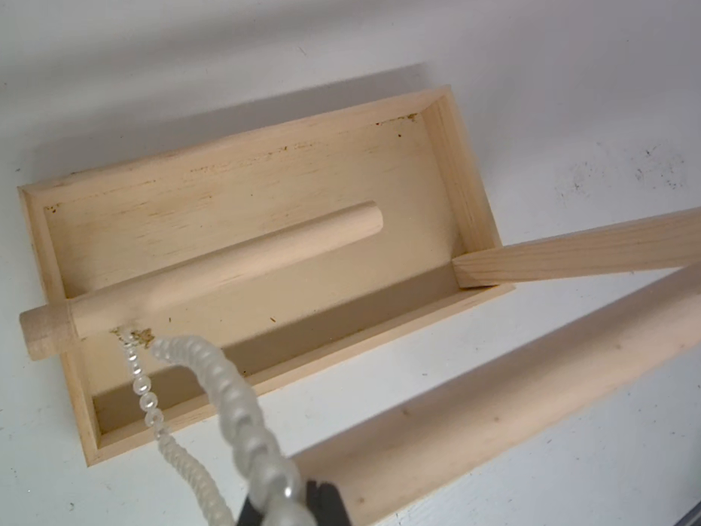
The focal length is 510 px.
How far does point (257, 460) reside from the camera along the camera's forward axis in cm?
9.0

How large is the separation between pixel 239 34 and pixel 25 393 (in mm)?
267

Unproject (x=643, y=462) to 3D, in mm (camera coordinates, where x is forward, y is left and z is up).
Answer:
(469, -241, -154)

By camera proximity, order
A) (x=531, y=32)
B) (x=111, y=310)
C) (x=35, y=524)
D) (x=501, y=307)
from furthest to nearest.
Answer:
(x=531, y=32), (x=501, y=307), (x=35, y=524), (x=111, y=310)

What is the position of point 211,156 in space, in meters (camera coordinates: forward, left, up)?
(0.323, 0.093, 0.066)

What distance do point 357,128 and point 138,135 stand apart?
0.529ft

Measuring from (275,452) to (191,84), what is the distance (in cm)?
31.0

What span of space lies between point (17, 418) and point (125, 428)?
6.2 cm

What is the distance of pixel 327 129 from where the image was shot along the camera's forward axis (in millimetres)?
368

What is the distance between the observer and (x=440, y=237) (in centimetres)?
40.8

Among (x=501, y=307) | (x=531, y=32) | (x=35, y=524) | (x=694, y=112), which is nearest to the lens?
(x=35, y=524)

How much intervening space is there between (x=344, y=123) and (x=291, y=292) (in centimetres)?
12.1

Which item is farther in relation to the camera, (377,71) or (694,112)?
(694,112)

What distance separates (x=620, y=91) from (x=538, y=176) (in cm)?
13.6

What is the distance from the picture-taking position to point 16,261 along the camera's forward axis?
0.292 m

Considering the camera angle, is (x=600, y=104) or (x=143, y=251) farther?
(x=600, y=104)

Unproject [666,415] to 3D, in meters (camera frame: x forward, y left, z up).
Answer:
(0.485, -0.270, -0.121)

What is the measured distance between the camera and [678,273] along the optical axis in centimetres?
15.9

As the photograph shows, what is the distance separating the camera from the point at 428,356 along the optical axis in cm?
39.7

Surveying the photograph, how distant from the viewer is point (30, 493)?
11.31 inches

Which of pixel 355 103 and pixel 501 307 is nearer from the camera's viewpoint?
pixel 355 103

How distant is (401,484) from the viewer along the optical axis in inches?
4.35

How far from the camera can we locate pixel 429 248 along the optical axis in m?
0.404
